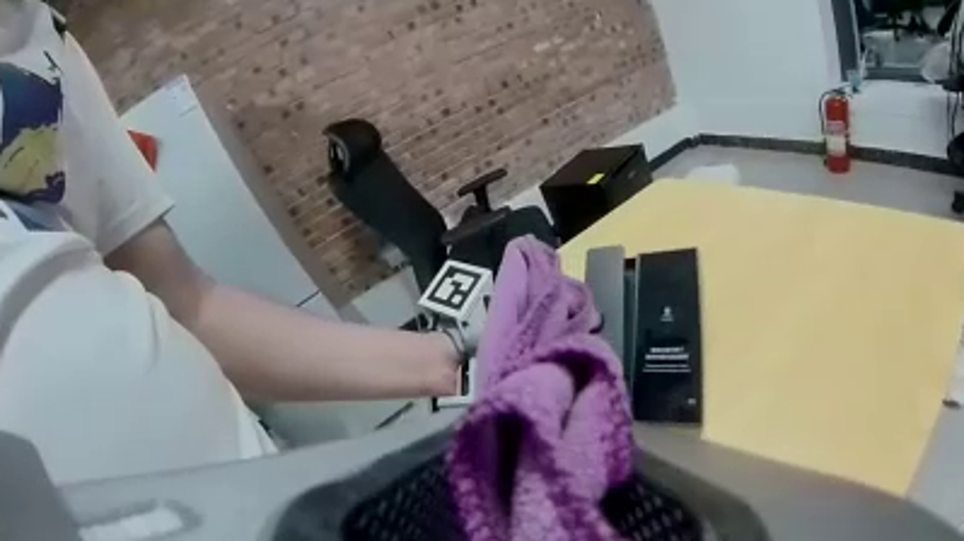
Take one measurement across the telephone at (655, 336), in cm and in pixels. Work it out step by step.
Actual size ≈ 7.0 cm
Opposite edges: (626, 336), (699, 336)
Apparent size = 699 - 626 = 73 px
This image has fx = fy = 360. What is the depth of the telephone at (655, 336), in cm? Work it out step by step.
Distance from the camera = focal length × actual size / apparent size = 360 × 7.0 / 73 = 34.5 cm
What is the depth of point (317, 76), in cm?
142.8
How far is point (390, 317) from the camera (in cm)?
184.9
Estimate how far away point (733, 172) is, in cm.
127.6
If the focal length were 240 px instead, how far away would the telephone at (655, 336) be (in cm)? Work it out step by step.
Distance from the camera = focal length × actual size / apparent size = 240 × 7.0 / 73 = 23.0 cm
